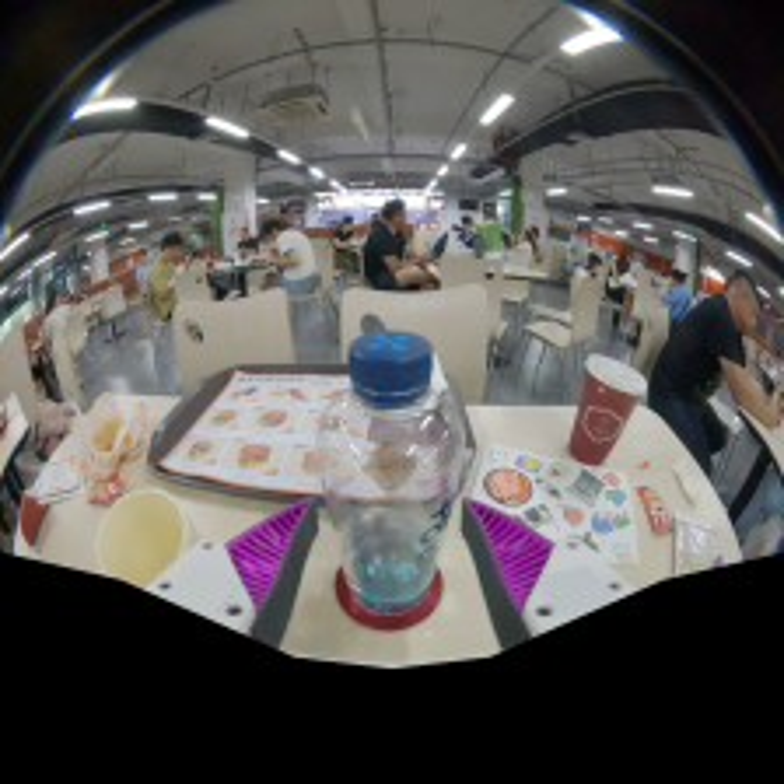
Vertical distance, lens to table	0.251m
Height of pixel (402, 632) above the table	0.000m
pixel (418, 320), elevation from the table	0.050m
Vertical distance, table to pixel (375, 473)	0.175m
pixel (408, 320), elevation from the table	0.051m
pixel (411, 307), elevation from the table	0.076m
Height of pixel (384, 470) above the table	0.176m
